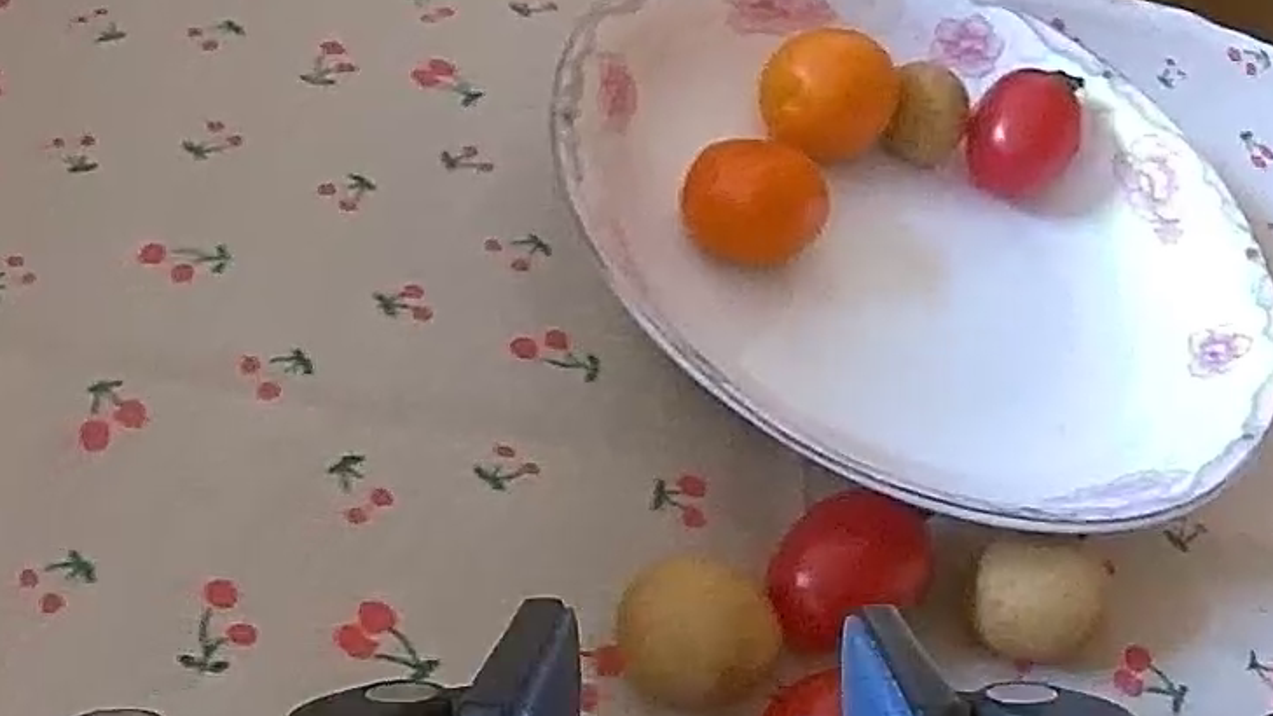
Q: If pixel rows were numbered from the bottom of the photo upward, which of the pale brown fruit @ (699, 638) or the glossy red tomato @ (1029, 117) would sit on a lower-numbered row?
A: the pale brown fruit
Q: Would a robot that believes the glossy red tomato @ (1029, 117) is further left than the pale brown fruit @ (699, 638) in this view be mistaken?
A: yes
